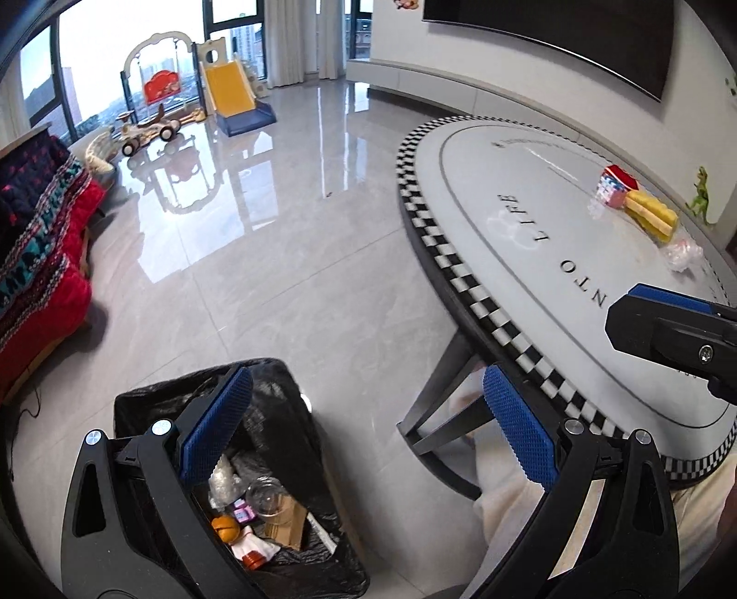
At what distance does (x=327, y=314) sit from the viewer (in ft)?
2.229

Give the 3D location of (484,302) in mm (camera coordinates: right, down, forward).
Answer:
(79, 6, 187)

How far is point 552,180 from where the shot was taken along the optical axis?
0.336m

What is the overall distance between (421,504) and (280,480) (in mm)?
316

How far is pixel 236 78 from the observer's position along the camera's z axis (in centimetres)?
163.9

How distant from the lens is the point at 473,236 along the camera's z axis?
0.232m

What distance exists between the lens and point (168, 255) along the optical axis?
79.3cm

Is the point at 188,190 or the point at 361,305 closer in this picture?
the point at 361,305

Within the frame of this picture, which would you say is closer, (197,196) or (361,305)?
(361,305)

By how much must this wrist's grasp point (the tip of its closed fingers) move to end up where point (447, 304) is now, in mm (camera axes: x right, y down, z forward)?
(57, -27, 75)

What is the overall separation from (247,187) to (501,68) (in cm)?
165.8

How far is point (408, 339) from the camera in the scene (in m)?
0.645

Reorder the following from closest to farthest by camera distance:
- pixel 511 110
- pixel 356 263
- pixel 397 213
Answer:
pixel 356 263 → pixel 397 213 → pixel 511 110

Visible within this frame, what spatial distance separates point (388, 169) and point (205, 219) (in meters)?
0.778

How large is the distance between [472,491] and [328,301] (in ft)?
1.801

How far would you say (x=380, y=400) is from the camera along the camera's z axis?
21.82 inches

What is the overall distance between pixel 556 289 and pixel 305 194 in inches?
38.33

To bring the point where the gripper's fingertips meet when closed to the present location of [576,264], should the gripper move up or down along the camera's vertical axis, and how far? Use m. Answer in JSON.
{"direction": "up", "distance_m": 0.063}

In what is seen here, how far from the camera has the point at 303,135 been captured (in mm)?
1417

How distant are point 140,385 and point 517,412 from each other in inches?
30.75

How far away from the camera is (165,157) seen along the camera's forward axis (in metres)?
1.374

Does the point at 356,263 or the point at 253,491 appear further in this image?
the point at 356,263

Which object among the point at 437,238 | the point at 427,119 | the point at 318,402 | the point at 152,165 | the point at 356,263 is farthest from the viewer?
the point at 427,119

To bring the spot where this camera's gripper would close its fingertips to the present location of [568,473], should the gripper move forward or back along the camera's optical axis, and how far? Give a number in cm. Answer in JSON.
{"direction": "back", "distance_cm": 8.5}

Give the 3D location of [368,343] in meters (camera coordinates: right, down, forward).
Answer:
(-0.004, 0.110, 0.636)

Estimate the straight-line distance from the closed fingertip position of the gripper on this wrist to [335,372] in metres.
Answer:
0.481

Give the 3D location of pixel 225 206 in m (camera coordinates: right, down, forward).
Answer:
(-0.559, -0.338, 0.962)
